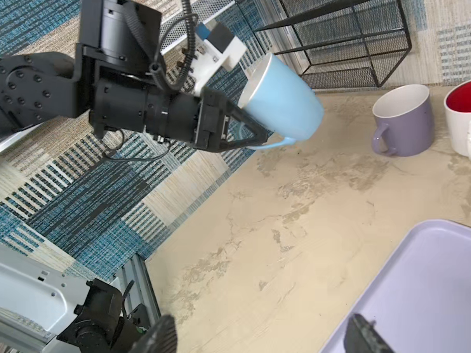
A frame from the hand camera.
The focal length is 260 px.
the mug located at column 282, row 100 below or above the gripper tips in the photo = Above
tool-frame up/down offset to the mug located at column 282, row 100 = Up: 23 millimeters
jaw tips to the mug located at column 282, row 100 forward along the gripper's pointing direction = 286 millimeters
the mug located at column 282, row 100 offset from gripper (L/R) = Right: 32 millimeters
